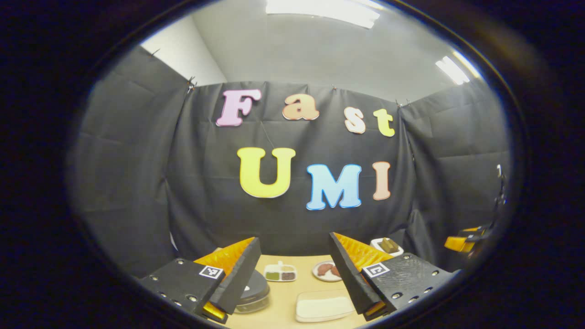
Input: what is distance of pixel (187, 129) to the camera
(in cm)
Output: 85.8 centimeters.
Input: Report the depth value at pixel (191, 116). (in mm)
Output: 874 millimeters.
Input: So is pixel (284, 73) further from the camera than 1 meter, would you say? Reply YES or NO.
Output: YES.
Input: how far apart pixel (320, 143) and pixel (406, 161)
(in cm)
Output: 61.7 centimeters.
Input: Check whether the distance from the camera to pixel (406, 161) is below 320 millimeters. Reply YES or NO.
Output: NO.
